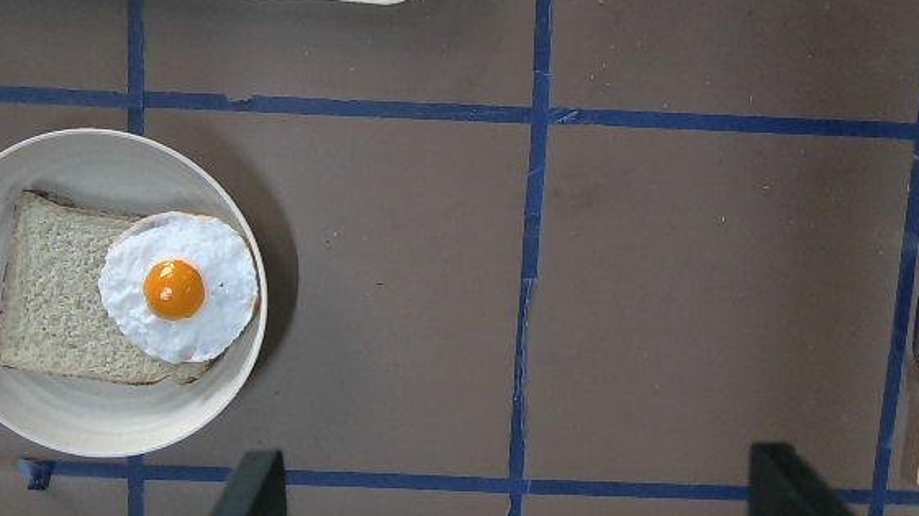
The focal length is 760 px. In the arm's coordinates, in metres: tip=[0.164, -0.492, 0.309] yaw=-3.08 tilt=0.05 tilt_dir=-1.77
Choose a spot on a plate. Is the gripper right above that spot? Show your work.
Plate: at (94, 161)
Spot straight below the gripper: (469, 252)
Error right in the picture: about -0.222 m
Error up in the picture: about 0.061 m
Picture right, in the arm's axes = (cos(yaw), sin(yaw)) = (cos(-3.08), sin(-3.08)) = (-0.998, -0.062)
Picture up, in the arm's axes = (-sin(yaw), cos(yaw)) = (0.062, -0.998)
Move = error right * picture right + error up * picture up = -0.222 * (-0.998, -0.062) + 0.061 * (0.062, -0.998) = (0.225, -0.047) m
Target = tip + move = (0.164, -0.492) + (0.225, -0.047) = (0.389, -0.539) m
Distance to move = sqrt(0.225^2 + (-0.047)^2) = 0.230 m
Lined up (within 0.02 m)? 0.230 >= 0.02, so no
